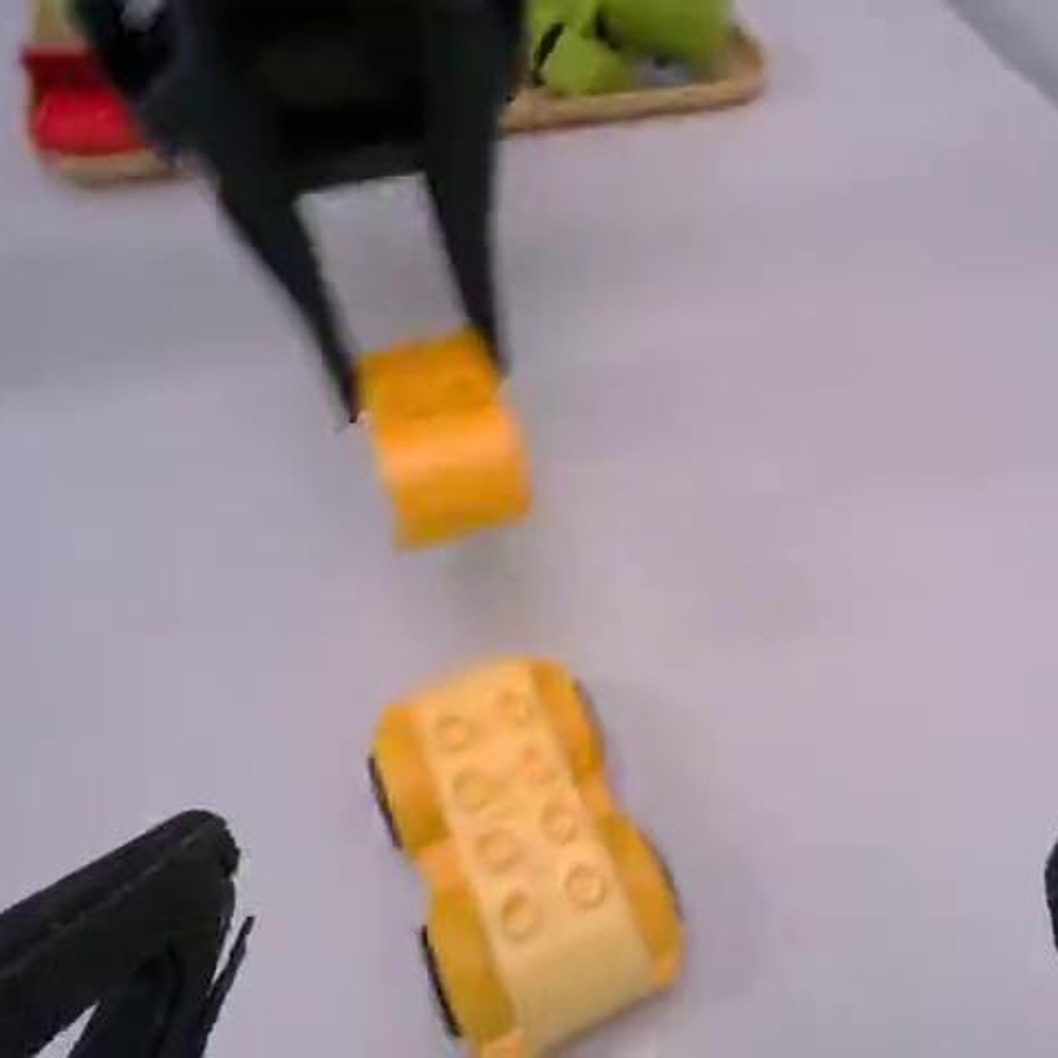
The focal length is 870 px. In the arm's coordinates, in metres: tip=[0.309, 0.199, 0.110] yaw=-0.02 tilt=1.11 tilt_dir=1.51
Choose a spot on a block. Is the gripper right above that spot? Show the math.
Block: pixel (444, 441)
Where the gripper would land: (608, 1030)
Offset right in the picture ≈ -0.042 m
Offset up in the picture ≈ 0.105 m
Picture right, in the arm's axes = (cos(yaw), sin(yaw)) = (cos(-0.02), sin(-0.02)) = (1.000, -0.020)
Picture up, in the arm's axes = (-sin(yaw), cos(yaw)) = (0.020, 1.000)
Move = offset right * picture right + offset up * picture up = -0.042 * (1.000, -0.020) + 0.105 * (0.020, 1.000) = (-0.040, 0.106) m
New position = tip + move = (0.309, 0.199) + (-0.040, 0.106) = (0.269, 0.305) m
Length of the move = sqrt((-0.040)^2 + 0.106^2) = 0.113 m
Lined up (within 0.02 m)? 0.113 >= 0.02, so no
